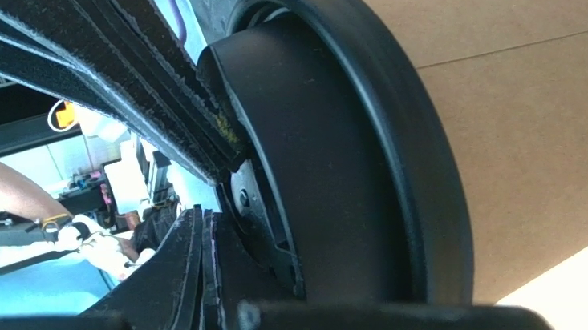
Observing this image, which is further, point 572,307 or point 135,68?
point 572,307

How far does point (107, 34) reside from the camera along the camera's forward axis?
0.294ft

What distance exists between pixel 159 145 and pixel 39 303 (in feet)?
3.667

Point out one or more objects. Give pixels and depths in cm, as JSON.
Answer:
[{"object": "cup", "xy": [557, 101], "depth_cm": 10.1}]

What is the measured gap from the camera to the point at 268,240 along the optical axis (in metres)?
0.112

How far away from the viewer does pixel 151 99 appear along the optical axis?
0.320 ft

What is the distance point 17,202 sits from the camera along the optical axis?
1.054 metres

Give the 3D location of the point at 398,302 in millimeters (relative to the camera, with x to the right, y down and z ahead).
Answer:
(17, 23, 92)

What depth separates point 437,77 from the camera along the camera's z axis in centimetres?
9.2

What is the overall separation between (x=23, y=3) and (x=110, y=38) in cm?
1.6

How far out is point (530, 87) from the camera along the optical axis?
0.099m

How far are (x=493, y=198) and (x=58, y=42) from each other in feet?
0.258

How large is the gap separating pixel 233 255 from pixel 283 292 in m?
0.020

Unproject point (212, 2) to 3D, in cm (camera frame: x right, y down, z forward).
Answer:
(-6.5, -12.9, 40.5)

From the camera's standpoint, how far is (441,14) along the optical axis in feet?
0.335

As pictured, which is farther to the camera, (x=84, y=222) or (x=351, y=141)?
(x=84, y=222)

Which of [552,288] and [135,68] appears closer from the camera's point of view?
[135,68]

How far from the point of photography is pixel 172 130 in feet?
0.337
